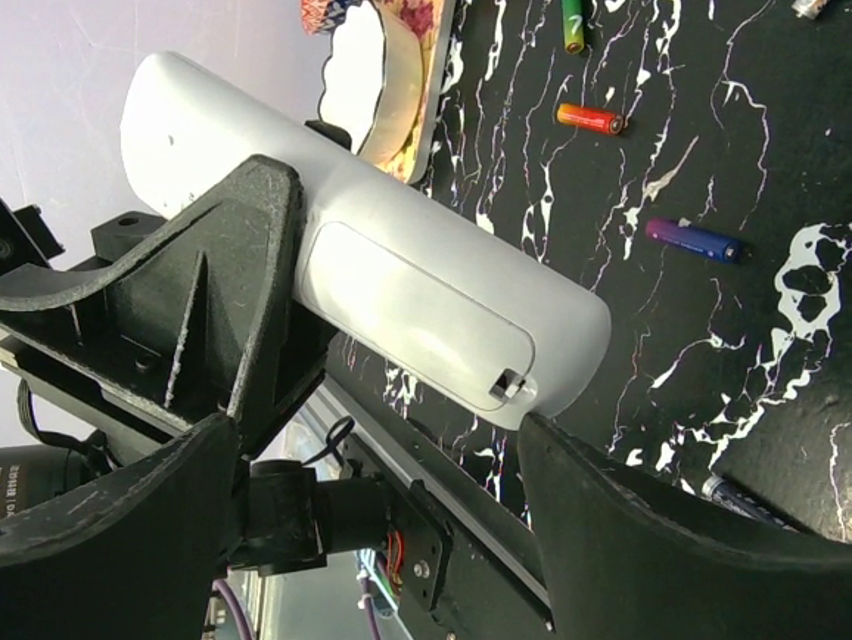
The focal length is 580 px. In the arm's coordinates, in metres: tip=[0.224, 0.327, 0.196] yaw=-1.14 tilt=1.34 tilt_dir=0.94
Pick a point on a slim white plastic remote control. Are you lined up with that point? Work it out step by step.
Slim white plastic remote control: at (410, 307)
Where the gripper would land if lowered vertically: (798, 429)
Offset right in the picture ~ 0.016 m, after correcting for the viewing angle (in raw pixels, the point is left of the landing spot)
Offset up in the picture ~ 0.029 m
Picture right, in the arm's axes = (cos(yaw), sin(yaw)) = (cos(-1.14), sin(-1.14)) = (0.418, -0.909)
Picture up, in the arm's axes = (-sin(yaw), cos(yaw)) = (0.909, 0.418)
Move = offset right * picture right + offset up * picture up = 0.016 * (0.418, -0.909) + 0.029 * (0.909, 0.418) = (0.033, -0.002) m
Goal = tip + move = (0.224, 0.327) + (0.033, -0.002) = (0.257, 0.325) m
Distance to move = sqrt(0.033**2 + (-0.002)**2) = 0.033 m
Lined up (within 0.02 m)? 0.033 >= 0.02, so no
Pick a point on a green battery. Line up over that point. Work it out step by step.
Green battery: at (572, 18)
Where the gripper would land if lowered vertically: (798, 429)
Offset right in the picture ~ -0.083 m
Offset up in the picture ~ 0.232 m
Picture right, in the arm's axes = (cos(yaw), sin(yaw)) = (cos(-1.14), sin(-1.14)) = (0.418, -0.909)
Picture up, in the arm's axes = (-sin(yaw), cos(yaw)) = (0.909, 0.418)
Move = offset right * picture right + offset up * picture up = -0.083 * (0.418, -0.909) + 0.232 * (0.909, 0.418) = (0.176, 0.172) m
Goal = tip + move = (0.224, 0.327) + (0.176, 0.172) = (0.400, 0.499) m
Distance to move = sqrt(0.176**2 + 0.172**2) = 0.246 m
Lined up before the move (within 0.02 m)? 0.246 >= 0.02, so no
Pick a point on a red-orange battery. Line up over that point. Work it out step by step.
Red-orange battery: at (590, 118)
Where the gripper would land if lowered vertically: (798, 429)
Offset right in the picture ~ -0.077 m
Offset up in the picture ~ 0.167 m
Picture right, in the arm's axes = (cos(yaw), sin(yaw)) = (cos(-1.14), sin(-1.14)) = (0.418, -0.909)
Picture up, in the arm's axes = (-sin(yaw), cos(yaw)) = (0.909, 0.418)
Move = offset right * picture right + offset up * picture up = -0.077 * (0.418, -0.909) + 0.167 * (0.909, 0.418) = (0.120, 0.140) m
Goal = tip + move = (0.224, 0.327) + (0.120, 0.140) = (0.344, 0.467) m
Distance to move = sqrt(0.120**2 + 0.140**2) = 0.184 m
Lined up before the move (within 0.02 m)? 0.184 >= 0.02, so no
